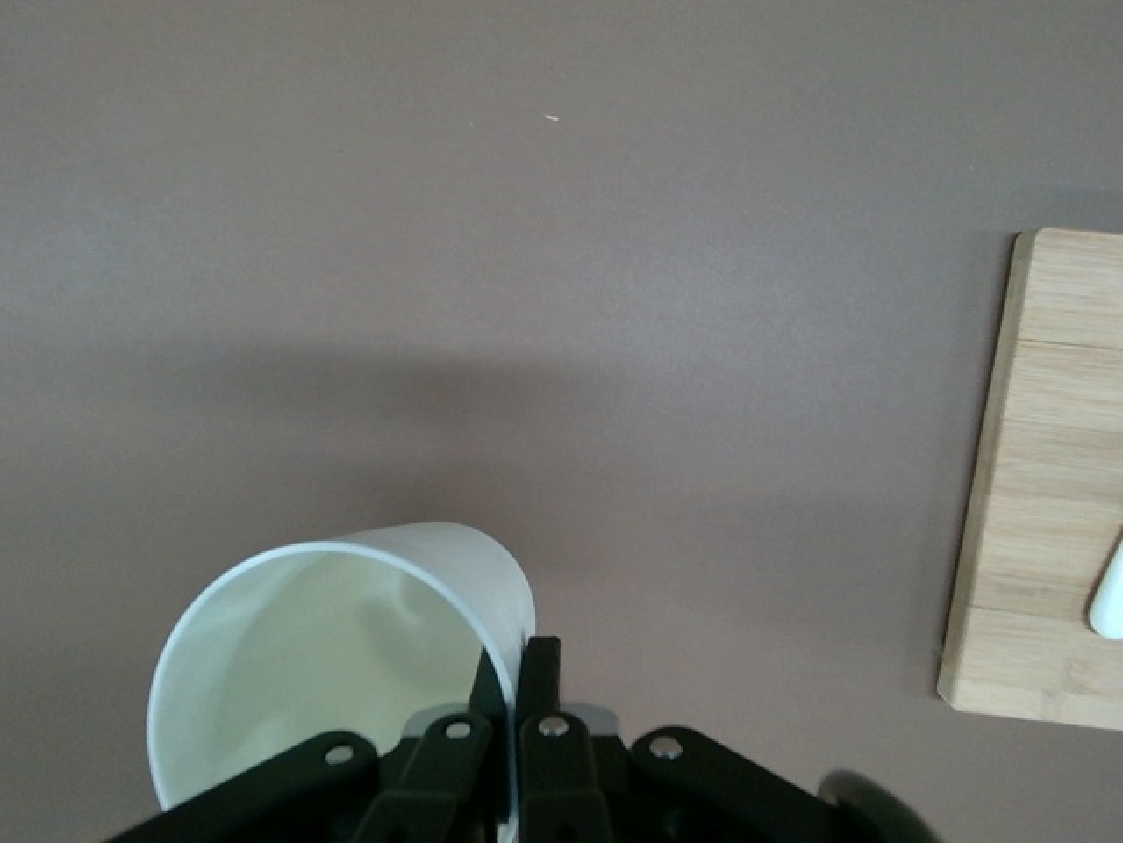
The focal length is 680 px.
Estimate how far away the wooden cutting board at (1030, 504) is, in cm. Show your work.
Real size ≈ 23.6 cm
Opposite edges: (1030, 234), (1030, 717)
Apparent size = 717 - 234 = 483 px
Depth = focal length × real size / apparent size = 680 × 23.6 / 483 = 33.2 cm
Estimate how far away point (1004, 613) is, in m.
0.33
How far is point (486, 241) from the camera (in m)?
0.33
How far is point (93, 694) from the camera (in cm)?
36.5
